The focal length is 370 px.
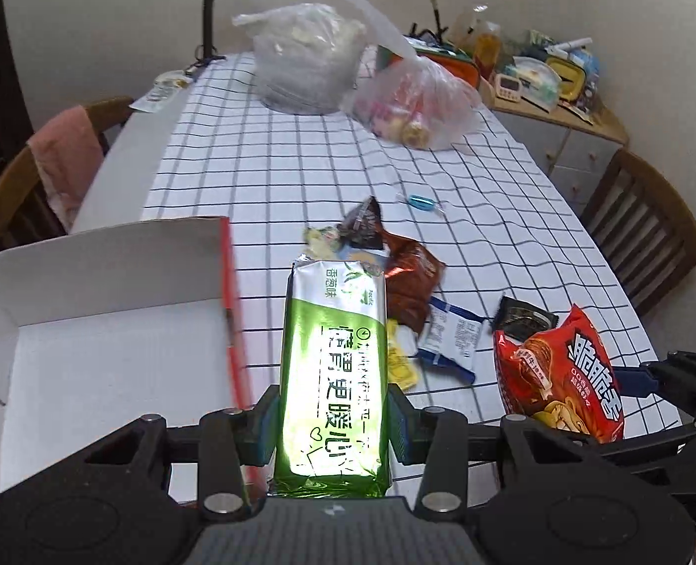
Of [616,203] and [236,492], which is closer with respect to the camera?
[236,492]

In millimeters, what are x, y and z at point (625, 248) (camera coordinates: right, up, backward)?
(901, 126, -957)

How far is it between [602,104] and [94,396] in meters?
1.500

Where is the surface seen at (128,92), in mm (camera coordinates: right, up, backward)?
(-615, 558, -824)

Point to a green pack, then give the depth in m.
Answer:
(332, 372), 0.134 m

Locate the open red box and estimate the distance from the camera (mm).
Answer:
(88,332), 314 mm

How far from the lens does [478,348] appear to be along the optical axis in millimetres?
369

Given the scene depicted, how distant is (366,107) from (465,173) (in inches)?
8.08

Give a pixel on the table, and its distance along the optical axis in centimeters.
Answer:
(287,173), 51.5 centimeters

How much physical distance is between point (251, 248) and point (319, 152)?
23.0 centimetres

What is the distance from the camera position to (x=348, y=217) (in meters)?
0.422

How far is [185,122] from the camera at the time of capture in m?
0.576

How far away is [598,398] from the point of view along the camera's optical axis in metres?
0.164

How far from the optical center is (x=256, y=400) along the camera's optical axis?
305 millimetres

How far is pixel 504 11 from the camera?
0.832m

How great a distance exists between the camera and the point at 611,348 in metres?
0.387

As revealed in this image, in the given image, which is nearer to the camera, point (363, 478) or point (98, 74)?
point (363, 478)

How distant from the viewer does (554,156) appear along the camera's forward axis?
91.8 cm

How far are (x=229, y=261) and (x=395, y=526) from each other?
0.774 feet

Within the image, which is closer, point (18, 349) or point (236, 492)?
point (236, 492)
